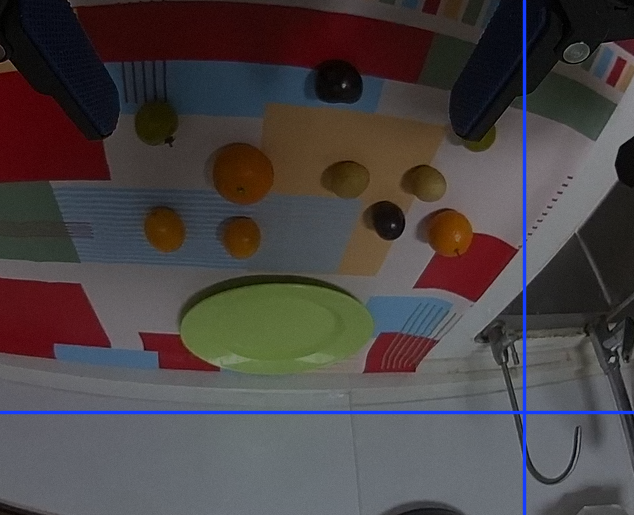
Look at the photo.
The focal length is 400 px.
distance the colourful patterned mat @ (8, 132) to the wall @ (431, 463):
0.634 m
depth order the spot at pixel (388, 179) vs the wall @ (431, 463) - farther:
The wall @ (431, 463)
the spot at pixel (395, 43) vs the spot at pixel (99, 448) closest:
The spot at pixel (395, 43)
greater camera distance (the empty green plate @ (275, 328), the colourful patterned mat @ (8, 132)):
The empty green plate
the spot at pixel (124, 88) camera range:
0.215 m
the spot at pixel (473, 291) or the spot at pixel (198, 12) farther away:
The spot at pixel (473, 291)
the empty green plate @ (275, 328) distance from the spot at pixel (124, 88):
0.322 m
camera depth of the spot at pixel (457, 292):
0.434 m
